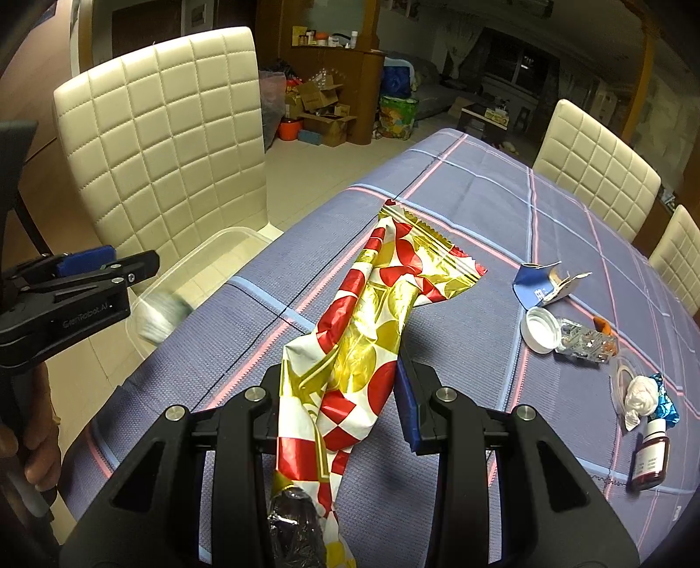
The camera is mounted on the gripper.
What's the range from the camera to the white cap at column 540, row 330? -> 18 cm
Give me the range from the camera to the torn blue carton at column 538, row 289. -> 21 cm
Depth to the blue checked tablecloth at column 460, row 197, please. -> 30 cm
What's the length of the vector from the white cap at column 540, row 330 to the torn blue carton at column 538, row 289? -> 6 cm
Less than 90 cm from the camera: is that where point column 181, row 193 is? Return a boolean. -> true
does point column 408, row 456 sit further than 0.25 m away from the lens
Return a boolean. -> false
